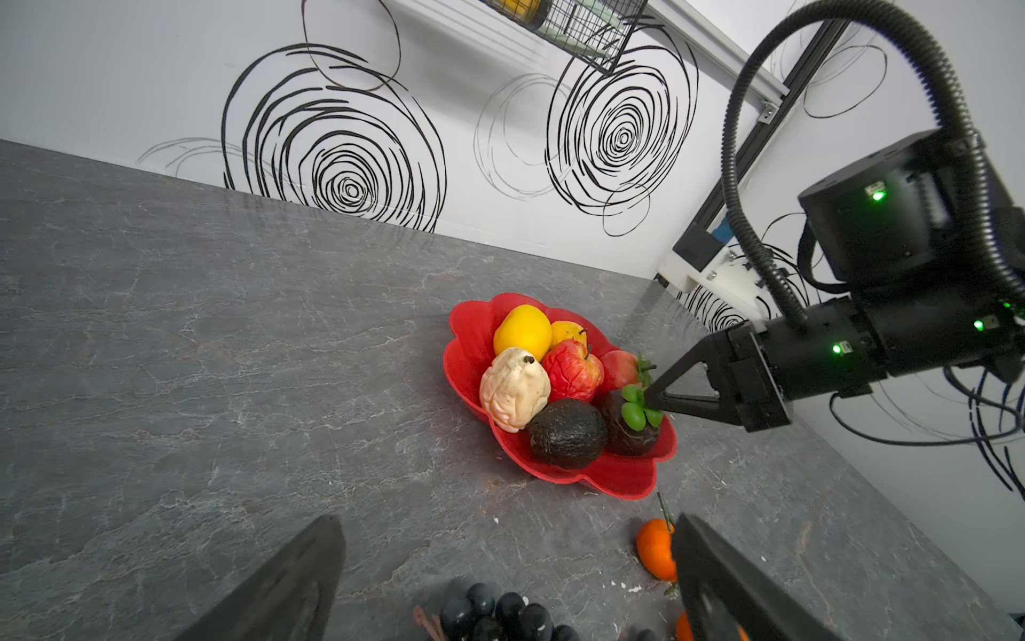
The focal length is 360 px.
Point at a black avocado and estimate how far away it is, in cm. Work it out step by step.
Pixel: (567, 430)
Edges: (530, 444), (605, 426)
Size in pixels = sqrt((605 - 530)^2 + (444 - 426)^2) = 77 px
Physical size ≈ 7.1 cm
Distance = focal length * physical size / size in pixels = 360 * 7.1 / 77 = 33.2 cm
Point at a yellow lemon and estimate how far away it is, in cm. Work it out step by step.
Pixel: (525, 330)
Edges: (498, 328), (551, 335)
Size in pixels = sqrt((551 - 498)^2 + (335 - 328)^2) = 53 px
Physical size ≈ 5.9 cm
Distance = focal length * physical size / size in pixels = 360 * 5.9 / 53 = 40.1 cm
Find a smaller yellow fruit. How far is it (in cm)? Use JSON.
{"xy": [567, 330], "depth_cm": 42.5}
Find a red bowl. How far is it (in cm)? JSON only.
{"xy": [617, 475], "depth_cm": 32.1}
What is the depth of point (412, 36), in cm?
49.9
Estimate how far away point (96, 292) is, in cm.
29.3
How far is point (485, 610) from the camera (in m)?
0.21
